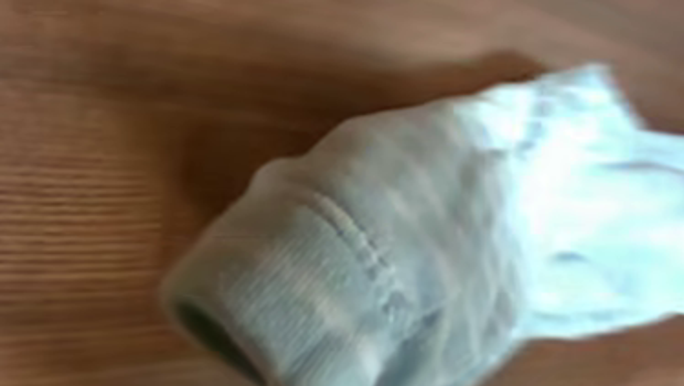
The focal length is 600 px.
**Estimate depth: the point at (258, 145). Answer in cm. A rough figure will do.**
15 cm.

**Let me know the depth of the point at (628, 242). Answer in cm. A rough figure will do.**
22 cm.

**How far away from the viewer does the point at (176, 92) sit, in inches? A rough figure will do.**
5 in.

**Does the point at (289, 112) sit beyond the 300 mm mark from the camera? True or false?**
False.

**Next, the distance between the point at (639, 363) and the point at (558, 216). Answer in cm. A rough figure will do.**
12 cm.

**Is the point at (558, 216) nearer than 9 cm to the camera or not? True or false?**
False.

